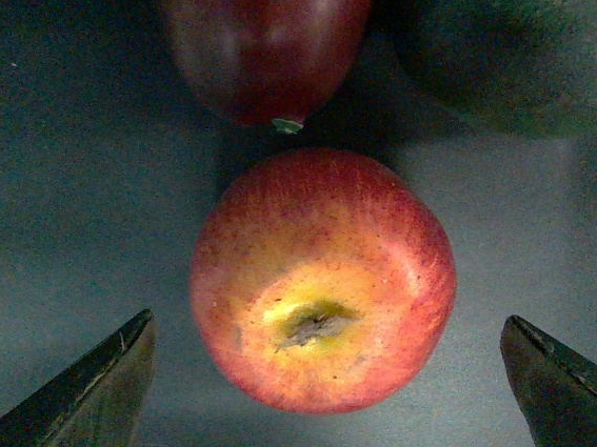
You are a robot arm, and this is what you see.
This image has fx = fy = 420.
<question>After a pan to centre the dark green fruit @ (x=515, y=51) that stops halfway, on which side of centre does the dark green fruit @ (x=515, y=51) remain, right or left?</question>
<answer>right</answer>
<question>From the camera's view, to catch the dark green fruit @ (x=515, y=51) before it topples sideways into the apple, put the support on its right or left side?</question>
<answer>left</answer>
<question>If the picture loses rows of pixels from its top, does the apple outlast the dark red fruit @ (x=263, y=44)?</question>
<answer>yes</answer>
